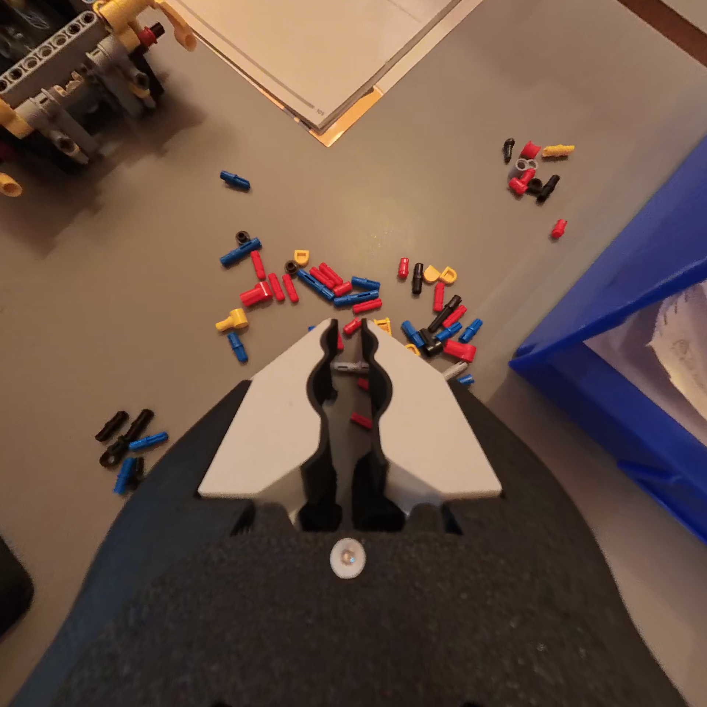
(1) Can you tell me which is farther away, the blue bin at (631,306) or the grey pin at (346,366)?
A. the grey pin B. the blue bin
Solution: A. the grey pin
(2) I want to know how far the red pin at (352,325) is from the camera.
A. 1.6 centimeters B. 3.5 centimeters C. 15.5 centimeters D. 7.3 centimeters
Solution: C. 15.5 centimeters
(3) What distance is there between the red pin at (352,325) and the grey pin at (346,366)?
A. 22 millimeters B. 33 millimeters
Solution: A. 22 millimeters
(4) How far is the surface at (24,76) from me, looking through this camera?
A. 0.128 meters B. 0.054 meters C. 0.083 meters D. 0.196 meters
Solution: A. 0.128 meters
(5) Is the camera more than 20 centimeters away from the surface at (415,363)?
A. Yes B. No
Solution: B. No
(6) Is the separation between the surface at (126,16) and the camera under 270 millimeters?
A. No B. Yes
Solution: B. Yes
